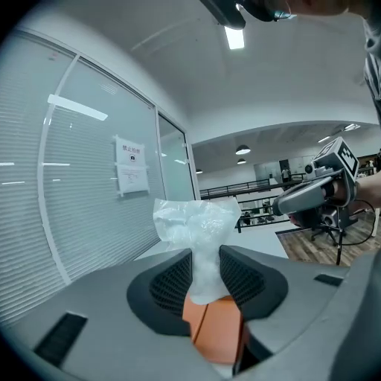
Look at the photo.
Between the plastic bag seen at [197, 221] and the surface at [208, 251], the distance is 0.03 m.
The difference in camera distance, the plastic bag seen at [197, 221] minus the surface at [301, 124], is -1.34 m.
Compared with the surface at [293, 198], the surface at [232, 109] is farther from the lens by 1.78 m.
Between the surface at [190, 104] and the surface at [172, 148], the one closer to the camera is the surface at [172, 148].
